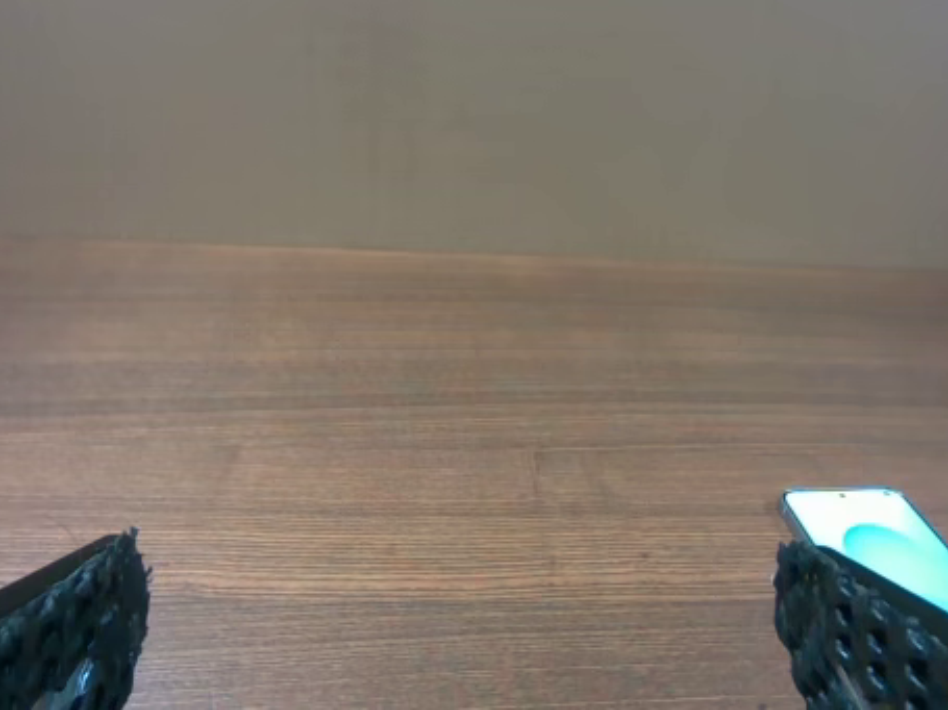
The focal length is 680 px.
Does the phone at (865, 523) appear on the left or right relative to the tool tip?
right

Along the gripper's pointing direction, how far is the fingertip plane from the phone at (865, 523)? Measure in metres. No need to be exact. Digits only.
0.20

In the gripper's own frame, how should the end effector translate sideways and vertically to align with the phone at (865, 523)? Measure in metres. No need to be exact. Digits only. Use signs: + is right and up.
0.20, -0.17

